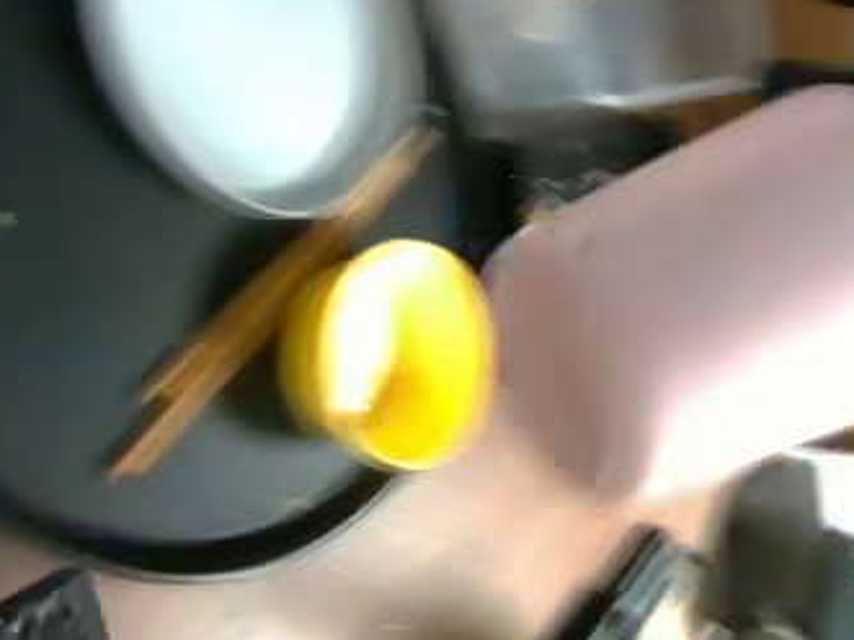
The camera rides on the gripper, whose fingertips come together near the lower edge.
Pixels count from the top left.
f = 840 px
The approach-axis offset between the TCP and the thin wooden chopstick at x=230, y=339 is 0.288 meters.
Relative to my fingers, the thin wooden chopstick at x=230, y=339 is on my left.
